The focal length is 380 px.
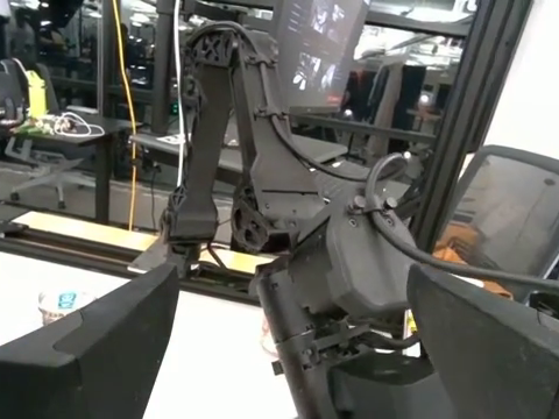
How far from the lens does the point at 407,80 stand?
3391 millimetres

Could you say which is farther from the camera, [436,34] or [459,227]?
[436,34]

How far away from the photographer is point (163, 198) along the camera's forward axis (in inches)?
103.70

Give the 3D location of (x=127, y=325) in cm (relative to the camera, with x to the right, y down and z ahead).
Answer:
(-3.0, 2.3, 7.2)

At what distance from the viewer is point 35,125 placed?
5.909 feet

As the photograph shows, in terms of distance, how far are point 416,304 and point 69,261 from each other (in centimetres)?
66.5

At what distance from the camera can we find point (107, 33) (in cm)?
263.0

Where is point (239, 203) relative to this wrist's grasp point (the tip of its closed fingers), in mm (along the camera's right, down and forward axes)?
(-36, -25, 196)

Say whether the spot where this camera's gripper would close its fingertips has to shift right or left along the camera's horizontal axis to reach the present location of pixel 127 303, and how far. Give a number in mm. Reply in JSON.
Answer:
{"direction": "left", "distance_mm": 35}

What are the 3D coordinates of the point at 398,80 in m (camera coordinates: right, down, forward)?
(1.042, -1.133, 3.387)

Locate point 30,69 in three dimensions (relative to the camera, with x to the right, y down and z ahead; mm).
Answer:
(-1465, -827, 2116)

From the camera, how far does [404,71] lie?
336.7cm

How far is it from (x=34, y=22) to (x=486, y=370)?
367.9 cm

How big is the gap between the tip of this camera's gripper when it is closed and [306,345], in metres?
0.159

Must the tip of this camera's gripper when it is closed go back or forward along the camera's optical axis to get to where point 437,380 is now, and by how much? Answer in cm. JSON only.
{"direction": "forward", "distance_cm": 9.8}

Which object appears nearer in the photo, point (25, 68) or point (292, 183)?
point (292, 183)

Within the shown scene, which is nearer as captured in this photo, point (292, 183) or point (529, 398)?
point (529, 398)

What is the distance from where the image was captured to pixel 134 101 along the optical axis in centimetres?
261.7

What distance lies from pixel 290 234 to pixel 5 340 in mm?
422

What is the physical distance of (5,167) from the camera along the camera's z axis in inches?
109.56

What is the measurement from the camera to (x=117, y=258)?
0.663 metres

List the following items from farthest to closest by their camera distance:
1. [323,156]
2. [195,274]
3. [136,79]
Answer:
[136,79] → [323,156] → [195,274]

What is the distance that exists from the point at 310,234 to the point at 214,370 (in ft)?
1.015

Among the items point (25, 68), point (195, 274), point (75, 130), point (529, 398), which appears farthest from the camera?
point (25, 68)

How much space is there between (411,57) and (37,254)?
11.234 feet

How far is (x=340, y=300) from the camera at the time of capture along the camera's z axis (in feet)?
0.686

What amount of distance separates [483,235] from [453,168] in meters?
0.844
